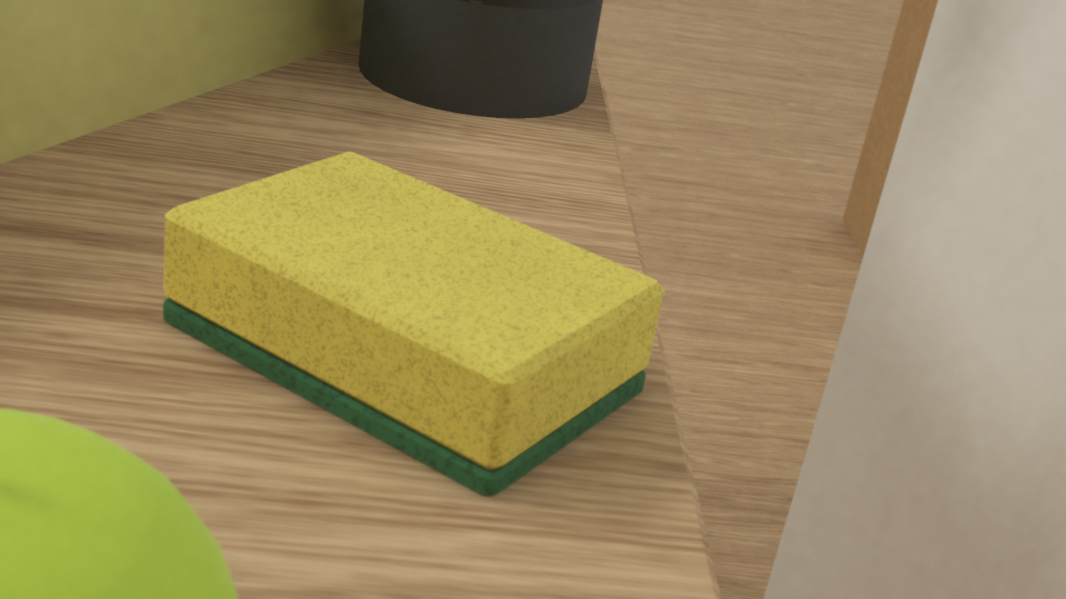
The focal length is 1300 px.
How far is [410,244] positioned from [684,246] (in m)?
1.958

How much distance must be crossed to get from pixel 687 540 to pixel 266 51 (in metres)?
0.280

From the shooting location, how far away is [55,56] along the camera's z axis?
1.223 ft

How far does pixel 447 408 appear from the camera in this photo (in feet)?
0.844

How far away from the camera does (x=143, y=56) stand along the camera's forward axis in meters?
0.407

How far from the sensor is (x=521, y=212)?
15.38 inches

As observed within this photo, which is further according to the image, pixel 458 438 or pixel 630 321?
pixel 630 321

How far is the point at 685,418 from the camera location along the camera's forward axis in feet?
5.660

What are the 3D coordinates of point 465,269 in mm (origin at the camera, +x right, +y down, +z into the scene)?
(-15, -7, 284)

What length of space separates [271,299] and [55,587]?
0.145 m

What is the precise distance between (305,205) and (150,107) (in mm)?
142

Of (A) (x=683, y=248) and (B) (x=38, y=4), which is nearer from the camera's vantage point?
(B) (x=38, y=4)

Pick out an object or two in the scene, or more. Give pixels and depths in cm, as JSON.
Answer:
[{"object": "sponge", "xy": [412, 314], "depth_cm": 26.3}]

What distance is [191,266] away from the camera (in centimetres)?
28.9

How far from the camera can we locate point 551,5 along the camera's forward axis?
1.474 feet

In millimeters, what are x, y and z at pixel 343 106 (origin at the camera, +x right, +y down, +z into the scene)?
(-66, -67, 450)

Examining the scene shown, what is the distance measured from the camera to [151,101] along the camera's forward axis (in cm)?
41.8

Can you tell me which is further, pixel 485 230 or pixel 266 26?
pixel 266 26
